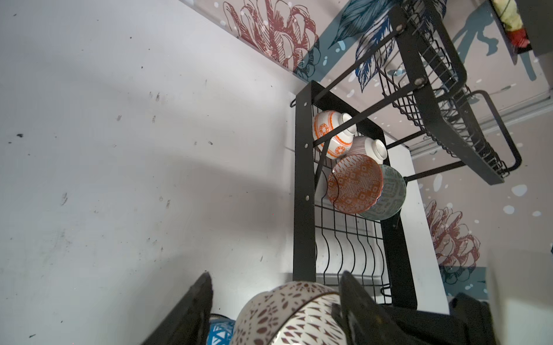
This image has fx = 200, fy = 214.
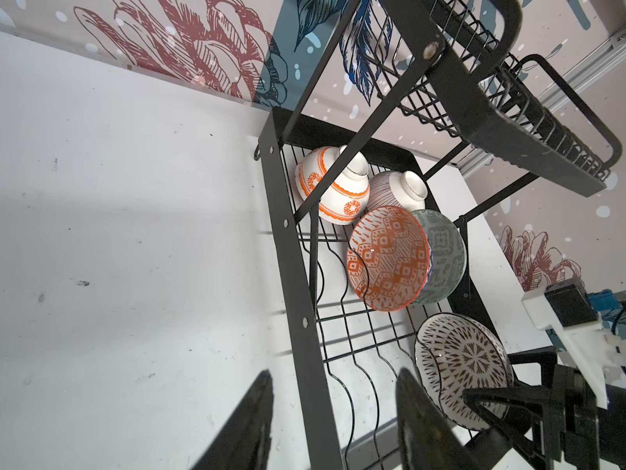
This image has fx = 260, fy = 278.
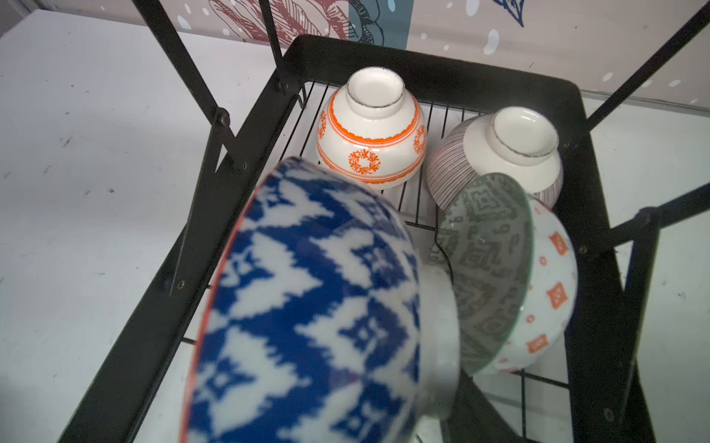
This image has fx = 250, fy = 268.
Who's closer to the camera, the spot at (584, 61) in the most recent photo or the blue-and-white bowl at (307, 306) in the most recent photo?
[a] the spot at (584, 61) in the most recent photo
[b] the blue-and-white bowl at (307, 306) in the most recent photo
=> b
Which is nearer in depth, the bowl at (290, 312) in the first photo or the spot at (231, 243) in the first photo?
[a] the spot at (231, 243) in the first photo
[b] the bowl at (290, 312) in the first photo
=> b
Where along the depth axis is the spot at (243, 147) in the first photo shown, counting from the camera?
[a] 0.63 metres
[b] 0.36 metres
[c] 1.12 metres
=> b
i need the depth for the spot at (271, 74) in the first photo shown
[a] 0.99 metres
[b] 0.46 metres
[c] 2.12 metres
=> b
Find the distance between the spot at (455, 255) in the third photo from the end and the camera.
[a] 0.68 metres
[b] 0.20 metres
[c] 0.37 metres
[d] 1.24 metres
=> a
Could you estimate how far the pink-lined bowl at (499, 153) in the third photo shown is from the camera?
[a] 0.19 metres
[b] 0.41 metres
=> a
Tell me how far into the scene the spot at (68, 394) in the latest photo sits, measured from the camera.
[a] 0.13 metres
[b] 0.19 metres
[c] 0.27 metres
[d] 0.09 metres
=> b
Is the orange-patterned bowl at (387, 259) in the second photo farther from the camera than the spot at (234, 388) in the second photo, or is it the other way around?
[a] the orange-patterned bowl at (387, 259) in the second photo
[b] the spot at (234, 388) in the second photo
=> a
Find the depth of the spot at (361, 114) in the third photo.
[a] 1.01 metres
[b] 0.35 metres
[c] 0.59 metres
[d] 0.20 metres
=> d
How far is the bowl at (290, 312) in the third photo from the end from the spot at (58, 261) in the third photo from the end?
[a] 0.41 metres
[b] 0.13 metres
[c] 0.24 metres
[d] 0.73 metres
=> c
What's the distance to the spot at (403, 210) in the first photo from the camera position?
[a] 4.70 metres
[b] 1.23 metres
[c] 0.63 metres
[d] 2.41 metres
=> c
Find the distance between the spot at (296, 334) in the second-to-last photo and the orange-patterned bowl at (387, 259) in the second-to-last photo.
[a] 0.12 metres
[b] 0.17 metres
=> b
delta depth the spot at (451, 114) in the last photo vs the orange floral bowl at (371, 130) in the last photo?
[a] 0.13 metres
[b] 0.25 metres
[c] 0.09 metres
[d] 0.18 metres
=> c
